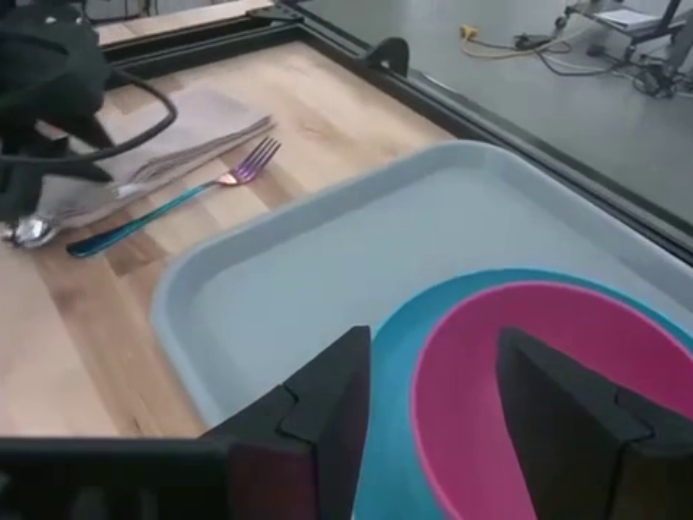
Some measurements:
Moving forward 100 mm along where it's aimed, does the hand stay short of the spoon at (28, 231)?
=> Yes.
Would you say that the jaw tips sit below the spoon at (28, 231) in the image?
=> Yes.
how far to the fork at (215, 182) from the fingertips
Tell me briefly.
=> 381 mm, roughly.
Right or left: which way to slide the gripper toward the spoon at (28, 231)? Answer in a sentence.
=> I'd say left.
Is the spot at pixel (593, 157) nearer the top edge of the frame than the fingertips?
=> Yes.
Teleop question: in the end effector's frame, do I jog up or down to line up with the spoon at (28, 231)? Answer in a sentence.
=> Move the gripper down.
